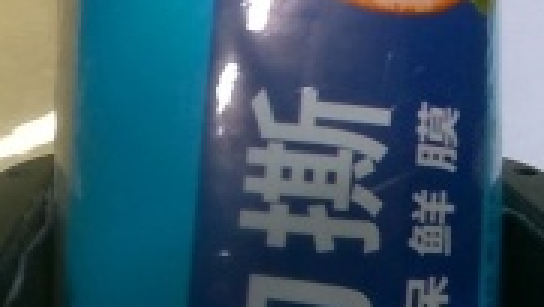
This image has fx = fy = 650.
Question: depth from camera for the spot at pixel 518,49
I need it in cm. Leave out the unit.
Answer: 37.7

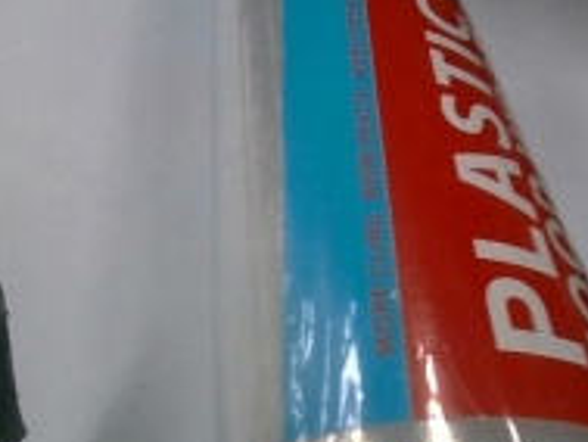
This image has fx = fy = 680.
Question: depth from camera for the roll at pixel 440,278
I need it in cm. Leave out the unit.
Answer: 8.6

